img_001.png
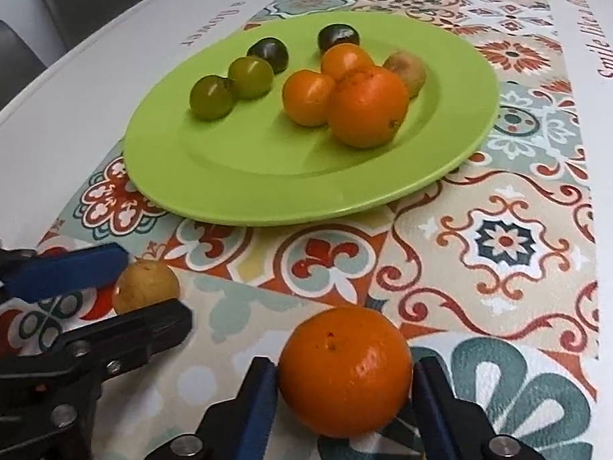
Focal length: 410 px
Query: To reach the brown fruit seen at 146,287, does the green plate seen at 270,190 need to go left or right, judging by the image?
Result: Left
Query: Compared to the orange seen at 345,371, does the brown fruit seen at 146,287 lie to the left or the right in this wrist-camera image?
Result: Left
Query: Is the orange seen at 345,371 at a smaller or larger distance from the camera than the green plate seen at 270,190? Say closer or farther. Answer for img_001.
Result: Closer
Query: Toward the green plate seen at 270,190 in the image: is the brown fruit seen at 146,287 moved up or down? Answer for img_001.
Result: Up
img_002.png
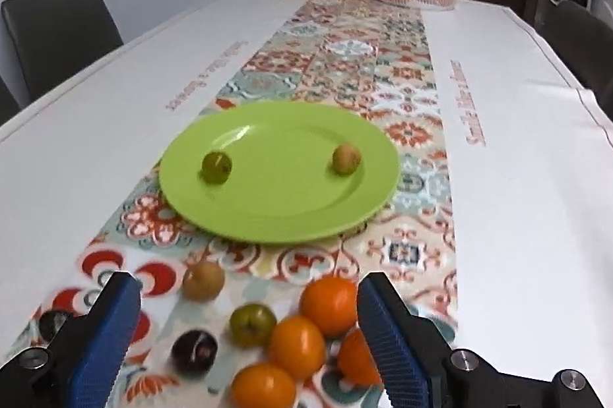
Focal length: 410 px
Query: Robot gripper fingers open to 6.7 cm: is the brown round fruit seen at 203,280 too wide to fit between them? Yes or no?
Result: No
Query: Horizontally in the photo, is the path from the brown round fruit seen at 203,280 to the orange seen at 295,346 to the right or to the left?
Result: Right
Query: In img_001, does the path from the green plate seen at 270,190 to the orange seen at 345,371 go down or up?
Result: Down
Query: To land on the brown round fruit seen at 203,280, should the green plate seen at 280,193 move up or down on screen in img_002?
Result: Down
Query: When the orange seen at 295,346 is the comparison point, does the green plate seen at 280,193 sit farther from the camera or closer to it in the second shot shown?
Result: Farther
